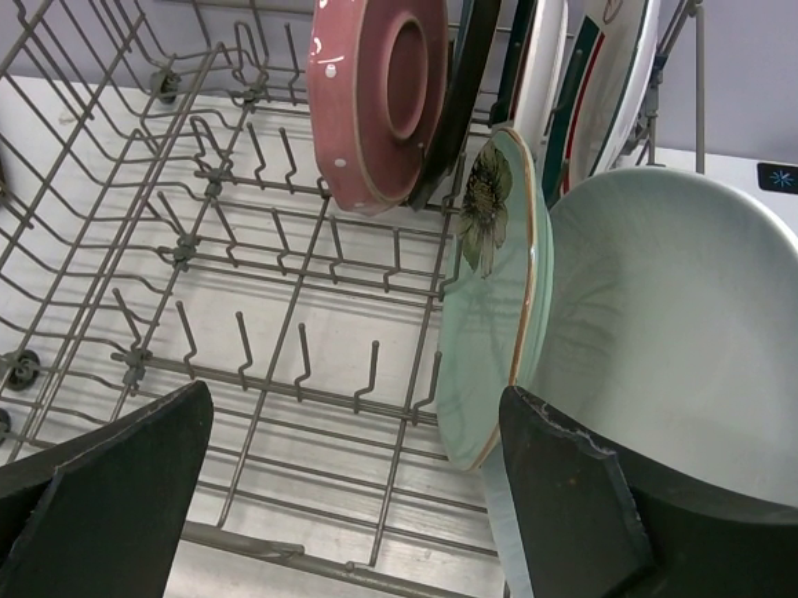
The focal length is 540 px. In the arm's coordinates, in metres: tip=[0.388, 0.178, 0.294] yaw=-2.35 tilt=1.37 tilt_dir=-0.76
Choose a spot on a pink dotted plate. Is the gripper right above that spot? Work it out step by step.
Pink dotted plate: at (378, 54)
Going straight down, the gripper lands at: (401, 536)
Error right in the picture ≈ -0.002 m
Error up in the picture ≈ 0.255 m
Picture right, in the arm's axes = (cos(yaw), sin(yaw)) = (cos(-2.35), sin(-2.35)) = (-0.703, -0.711)
Picture up, in the arm's axes = (-sin(yaw), cos(yaw)) = (0.711, -0.703)
Move = error right × picture right + error up × picture up = -0.002 × (-0.703, -0.711) + 0.255 × (0.711, -0.703) = (0.183, -0.178) m
Target = tip + move = (0.388, 0.178) + (0.183, -0.178) = (0.571, 0.000) m
Distance to move = √(0.183² + (-0.178)²) = 0.255 m
Lined up (within 0.02 m)? 0.255 ≥ 0.02, so no
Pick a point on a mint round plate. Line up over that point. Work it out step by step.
Mint round plate: at (496, 299)
Going straight down, the gripper lands at: (401, 536)
Error right in the picture ≈ 0.065 m
Error up in the picture ≈ 0.121 m
Picture right, in the arm's axes = (cos(yaw), sin(yaw)) = (cos(-2.35), sin(-2.35)) = (-0.703, -0.711)
Picture up, in the arm's axes = (-sin(yaw), cos(yaw)) = (0.711, -0.703)
Move = error right × picture right + error up × picture up = 0.065 × (-0.703, -0.711) + 0.121 × (0.711, -0.703) = (0.040, -0.131) m
Target = tip + move = (0.388, 0.178) + (0.040, -0.131) = (0.428, 0.047) m
Distance to move = √(0.040² + (-0.131)²) = 0.137 m
Already lined up (within 0.02 m)? 0.137 ≥ 0.02, so no
